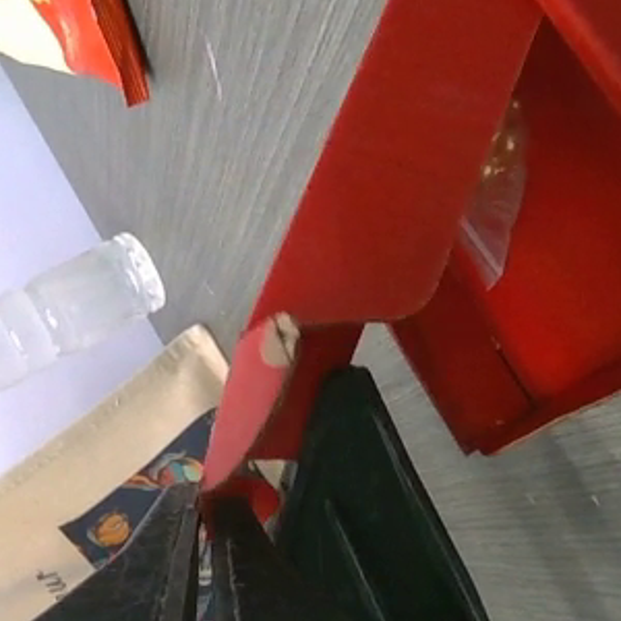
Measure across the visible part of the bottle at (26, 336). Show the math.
Real size ≈ 5.9 cm
Edges: (5, 294), (43, 368)
Size in the image = sqrt((43 - 5)^2 + (368 - 294)^2) = 83 px
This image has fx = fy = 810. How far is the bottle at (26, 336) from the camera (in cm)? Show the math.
Depth = focal length * real size / size in the image = 810 * 5.9 / 83 = 57.6 cm
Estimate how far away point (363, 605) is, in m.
0.211
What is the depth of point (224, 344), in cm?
53.2
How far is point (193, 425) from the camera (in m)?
0.540
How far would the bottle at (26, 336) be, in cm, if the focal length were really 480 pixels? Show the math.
Depth = focal length * real size / size in the image = 480 * 5.9 / 83 = 34.1 cm
